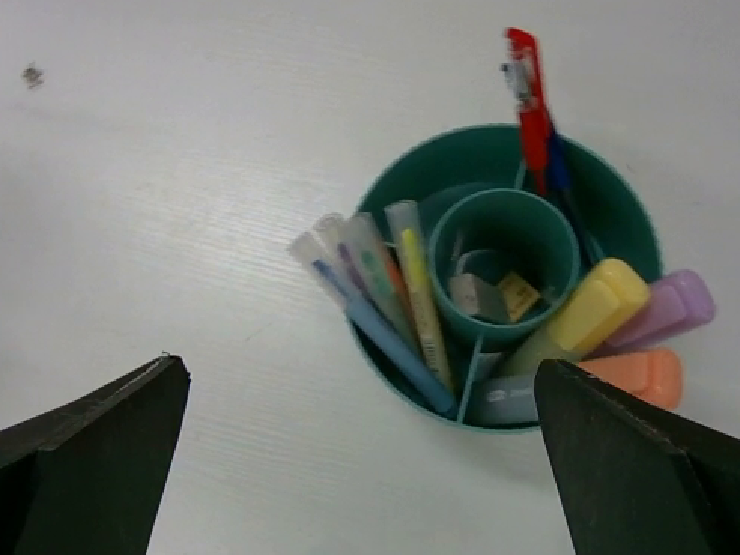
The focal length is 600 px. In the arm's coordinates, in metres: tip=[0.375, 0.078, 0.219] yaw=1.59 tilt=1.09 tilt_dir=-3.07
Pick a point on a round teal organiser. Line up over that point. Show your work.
Round teal organiser: pixel (460, 176)
Spot straight below the gripper: (391, 396)
Offset right in the image ≈ 0.037 m
Offset up in the image ≈ 0.126 m
Image right, in the arm's axes = (cos(yaw), sin(yaw)) = (cos(1.59), sin(1.59)) = (-0.019, 1.000)
Image up, in the arm's axes = (-sin(yaw), cos(yaw)) = (-1.000, -0.019)
Move = offset right * image right + offset up * image up = 0.037 * (-0.019, 1.000) + 0.126 * (-1.000, -0.019) = (-0.127, 0.035) m
Target = tip + move = (0.375, 0.078) + (-0.127, 0.035) = (0.248, 0.113) m
Distance to move = sqrt((-0.127)^2 + 0.035^2) = 0.132 m
Lined up before moving (within 0.02 m)? 0.132 >= 0.02, so no
